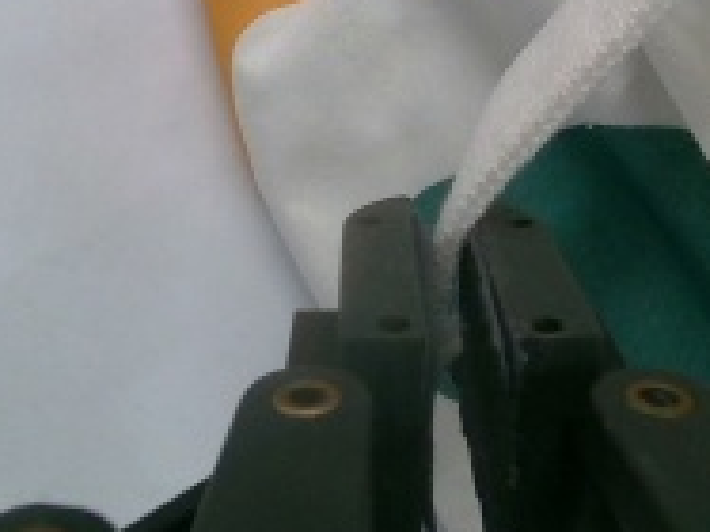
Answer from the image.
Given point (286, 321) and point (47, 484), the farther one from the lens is point (286, 321).
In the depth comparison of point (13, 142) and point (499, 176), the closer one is point (499, 176).
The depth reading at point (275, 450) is 66 millimeters.
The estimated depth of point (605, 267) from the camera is 140 millimeters.
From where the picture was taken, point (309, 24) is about 181 millimeters away.
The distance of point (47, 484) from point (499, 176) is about 118 millimeters.
